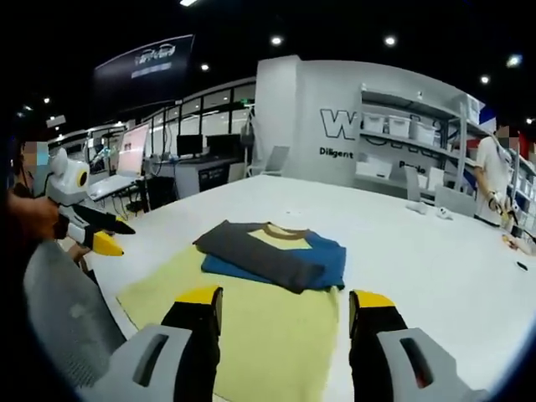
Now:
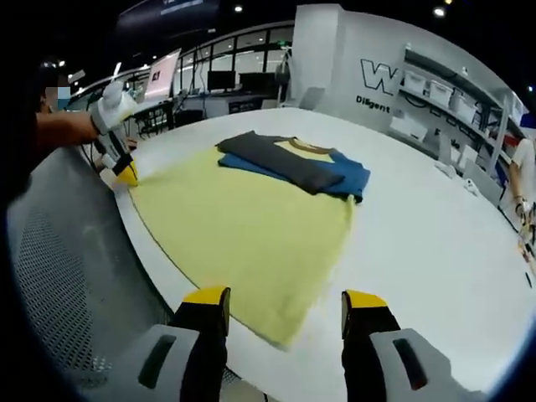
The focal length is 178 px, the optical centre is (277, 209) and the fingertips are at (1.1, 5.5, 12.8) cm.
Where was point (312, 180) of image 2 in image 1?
[296, 279]
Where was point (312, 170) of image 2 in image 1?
[293, 265]
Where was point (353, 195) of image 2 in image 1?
[335, 286]
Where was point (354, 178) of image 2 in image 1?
[333, 264]
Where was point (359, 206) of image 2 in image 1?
[343, 292]
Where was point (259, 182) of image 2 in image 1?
[245, 290]
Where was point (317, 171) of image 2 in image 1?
[298, 265]
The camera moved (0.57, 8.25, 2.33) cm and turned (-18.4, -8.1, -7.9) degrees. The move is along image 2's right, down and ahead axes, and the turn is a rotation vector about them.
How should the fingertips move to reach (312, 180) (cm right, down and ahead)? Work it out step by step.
In image 1: (296, 279)
Lens distortion: too large to triangulate
Depth ≈ 30.7 cm
Right of the camera ≈ 6.3 cm
Down from the camera ≈ -5.2 cm
From the fingertips = (right, down, depth) - fingertips = (6.3, -5.2, 30.7) - (1.1, 5.5, 12.8) = (5.2, -10.7, 17.9) cm
Between the fingers? no
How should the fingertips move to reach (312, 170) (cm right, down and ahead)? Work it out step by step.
In image 1: (293, 265)
Lens distortion: too large to triangulate
Depth ≈ 33.6 cm
Right of the camera ≈ 7.0 cm
Down from the camera ≈ -7.7 cm
From the fingertips = (right, down, depth) - fingertips = (7.0, -7.7, 33.6) - (1.1, 5.5, 12.8) = (5.9, -13.2, 20.8) cm
Between the fingers? no
